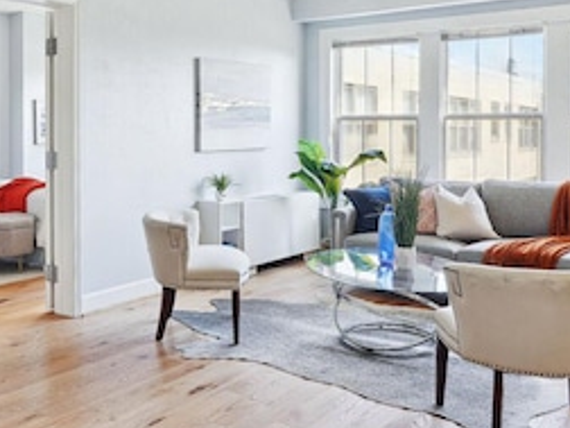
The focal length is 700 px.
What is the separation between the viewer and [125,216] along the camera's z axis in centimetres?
502

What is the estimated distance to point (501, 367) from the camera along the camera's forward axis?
2.80 meters

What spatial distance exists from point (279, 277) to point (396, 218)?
75.3 inches

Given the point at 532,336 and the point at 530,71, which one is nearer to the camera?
the point at 532,336

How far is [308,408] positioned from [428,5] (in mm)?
4087

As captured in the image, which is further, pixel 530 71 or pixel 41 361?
pixel 530 71

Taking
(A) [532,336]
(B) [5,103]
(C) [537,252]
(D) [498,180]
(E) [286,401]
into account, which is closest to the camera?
(A) [532,336]

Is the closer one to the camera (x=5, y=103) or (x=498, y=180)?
(x=498, y=180)

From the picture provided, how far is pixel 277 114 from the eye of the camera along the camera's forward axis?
6662 mm

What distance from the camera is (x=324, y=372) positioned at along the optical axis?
12.2ft

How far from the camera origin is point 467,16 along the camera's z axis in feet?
20.3

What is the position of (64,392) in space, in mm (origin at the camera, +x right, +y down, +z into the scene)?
(-1066, 848, 3361)

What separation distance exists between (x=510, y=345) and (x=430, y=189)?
3100 millimetres

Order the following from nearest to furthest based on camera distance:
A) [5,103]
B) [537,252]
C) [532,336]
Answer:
[532,336], [537,252], [5,103]

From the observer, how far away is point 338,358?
393 cm

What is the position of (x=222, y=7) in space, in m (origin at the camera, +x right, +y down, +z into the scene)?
(-0.54, -1.78, 5.82)

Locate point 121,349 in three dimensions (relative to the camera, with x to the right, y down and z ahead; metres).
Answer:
(-0.95, 0.76, 4.01)

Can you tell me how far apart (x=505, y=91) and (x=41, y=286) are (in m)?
4.23

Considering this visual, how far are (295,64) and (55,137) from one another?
3.02 meters

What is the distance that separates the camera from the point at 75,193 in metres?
4.59

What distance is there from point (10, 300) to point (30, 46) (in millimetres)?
4038

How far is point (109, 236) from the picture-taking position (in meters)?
4.90

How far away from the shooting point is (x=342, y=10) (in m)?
6.51
